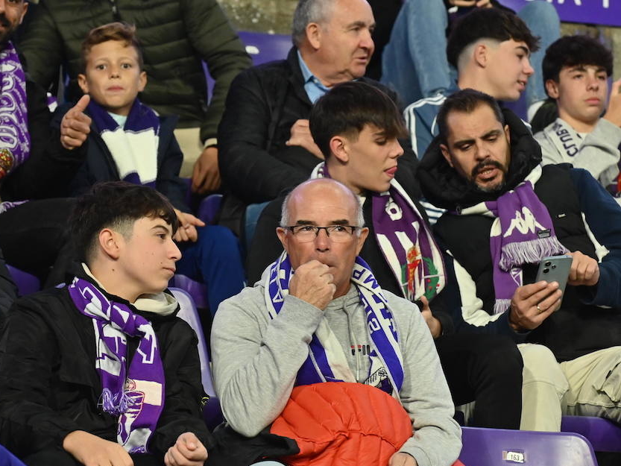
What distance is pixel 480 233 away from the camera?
26.0ft

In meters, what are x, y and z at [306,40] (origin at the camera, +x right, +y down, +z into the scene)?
(-0.01, -0.70, 9.53)

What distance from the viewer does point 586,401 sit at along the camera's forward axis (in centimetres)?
743

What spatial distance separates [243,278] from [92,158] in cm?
87

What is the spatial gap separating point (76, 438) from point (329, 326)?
987mm

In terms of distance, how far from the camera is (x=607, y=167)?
9568 millimetres

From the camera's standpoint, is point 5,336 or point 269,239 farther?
point 269,239

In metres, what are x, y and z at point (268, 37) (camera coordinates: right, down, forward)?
(-0.19, -0.86, 11.61)

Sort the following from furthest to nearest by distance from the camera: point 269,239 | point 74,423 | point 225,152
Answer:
point 225,152 → point 269,239 → point 74,423

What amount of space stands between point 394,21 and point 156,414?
215 inches

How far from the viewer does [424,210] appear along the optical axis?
8.05m

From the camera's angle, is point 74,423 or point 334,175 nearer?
point 74,423

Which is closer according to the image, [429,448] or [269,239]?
[429,448]

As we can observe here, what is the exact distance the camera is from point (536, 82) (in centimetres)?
1100

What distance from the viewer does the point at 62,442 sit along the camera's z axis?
5565 millimetres

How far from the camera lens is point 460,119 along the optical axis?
7.88 metres

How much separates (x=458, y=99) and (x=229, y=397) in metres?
2.32

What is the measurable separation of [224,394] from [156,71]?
4.63 m

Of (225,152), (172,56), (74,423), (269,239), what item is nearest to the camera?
(74,423)

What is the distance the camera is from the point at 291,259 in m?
6.44

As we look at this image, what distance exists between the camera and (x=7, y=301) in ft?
23.7

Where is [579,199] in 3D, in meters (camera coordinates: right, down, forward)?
(0.84, -0.10, 8.21)

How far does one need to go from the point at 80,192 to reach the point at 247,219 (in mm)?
770
